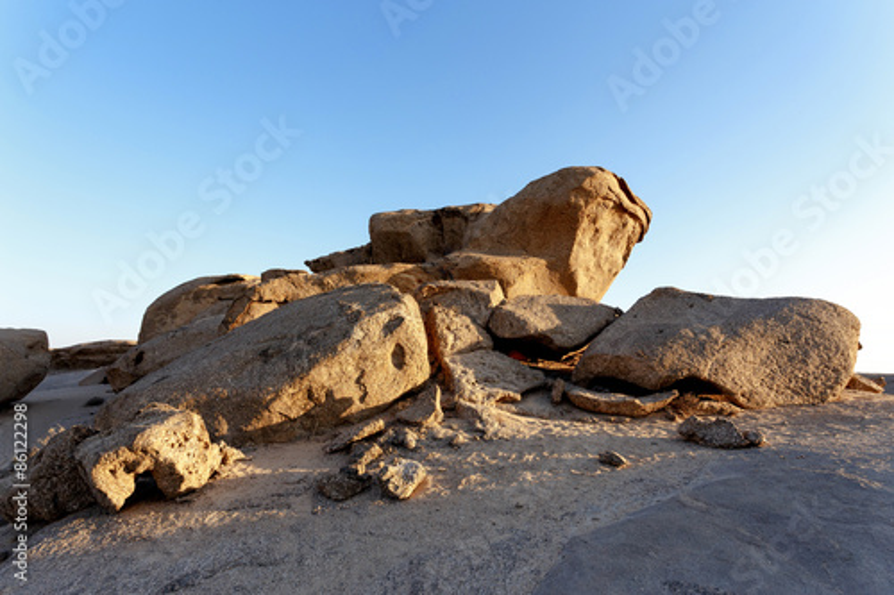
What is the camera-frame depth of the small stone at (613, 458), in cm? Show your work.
Edges: (598, 455), (629, 463)
True size parallel to the image plane ≈ 23.7 cm
Size in pixels = √((629 − 598)² + (463 − 455)²) = 32 px
Focal length ≈ 460 px
Distance = focal length × true size / size in pixels = 460 × 23.7 / 32 = 340.7 cm
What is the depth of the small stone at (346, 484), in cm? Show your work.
Edges: (317, 479), (365, 490)
True size parallel to the image plane ≈ 32.7 cm
Size in pixels = √((365 − 317)² + (490 − 479)²) = 49 px
Distance = focal length × true size / size in pixels = 460 × 32.7 / 49 = 307.0 cm
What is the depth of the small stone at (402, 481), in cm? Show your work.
Edges: (377, 477), (427, 477)
True size parallel to the image plane ≈ 33.2 cm
Size in pixels = 427 − 377 = 50 px
Distance = focal length × true size / size in pixels = 460 × 33.2 / 50 = 305.4 cm
